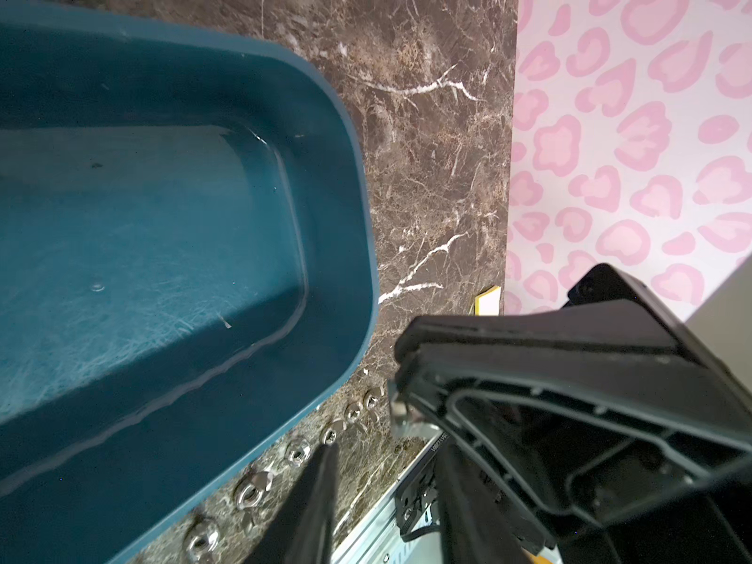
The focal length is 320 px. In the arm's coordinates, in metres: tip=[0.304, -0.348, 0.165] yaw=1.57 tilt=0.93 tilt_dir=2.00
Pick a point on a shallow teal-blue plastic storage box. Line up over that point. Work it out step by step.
Shallow teal-blue plastic storage box: at (161, 265)
Where the gripper would land: (197, 352)
Offset right in the image ~ -0.015 m
Offset up in the image ~ 0.049 m
Image right, in the arm's axes = (cos(yaw), sin(yaw)) = (cos(1.57), sin(1.57)) = (0.001, 1.000)
Image up, in the arm's axes = (-sin(yaw), cos(yaw)) = (-1.000, 0.001)
Move = offset right * image right + offset up * image up = -0.015 * (0.001, 1.000) + 0.049 * (-1.000, 0.001) = (-0.049, -0.015) m
Target = tip + move = (0.304, -0.348) + (-0.049, -0.015) = (0.255, -0.363) m
Distance to move = sqrt((-0.049)**2 + (-0.015)**2) = 0.051 m
Lined up to begin with (within 0.02 m)? 0.051 >= 0.02, so no
